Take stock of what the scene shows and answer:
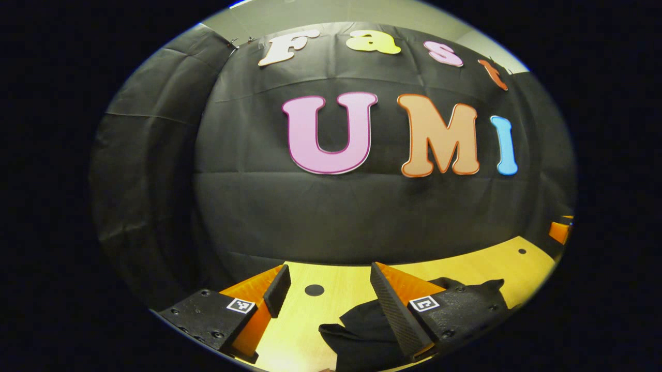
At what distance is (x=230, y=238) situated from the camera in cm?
51.3

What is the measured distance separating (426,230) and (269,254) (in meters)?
0.548

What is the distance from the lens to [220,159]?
51.4 centimetres

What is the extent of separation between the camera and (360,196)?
47.2 cm

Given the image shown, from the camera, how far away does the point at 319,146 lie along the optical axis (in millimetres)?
478

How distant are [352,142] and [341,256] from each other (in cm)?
41.2

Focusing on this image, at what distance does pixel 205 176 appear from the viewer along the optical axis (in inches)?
20.37

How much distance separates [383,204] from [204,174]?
0.680 meters

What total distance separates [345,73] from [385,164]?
0.389 metres

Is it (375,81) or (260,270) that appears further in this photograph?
(260,270)

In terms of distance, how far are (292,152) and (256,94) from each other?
33.7 cm

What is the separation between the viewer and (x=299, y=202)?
49.1 centimetres

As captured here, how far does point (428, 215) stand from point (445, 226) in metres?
0.096

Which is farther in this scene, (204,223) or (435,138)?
(204,223)

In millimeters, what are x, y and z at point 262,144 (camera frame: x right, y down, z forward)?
(-229, -165, 496)

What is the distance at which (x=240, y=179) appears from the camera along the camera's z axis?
1.648ft

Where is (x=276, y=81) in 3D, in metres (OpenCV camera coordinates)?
(-0.208, -0.467, 0.479)

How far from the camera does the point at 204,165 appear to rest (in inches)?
20.46

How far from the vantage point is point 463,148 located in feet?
1.310

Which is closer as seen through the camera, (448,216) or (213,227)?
(448,216)

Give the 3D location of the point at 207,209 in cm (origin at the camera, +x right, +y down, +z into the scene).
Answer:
(-50.2, 10.0, 52.5)
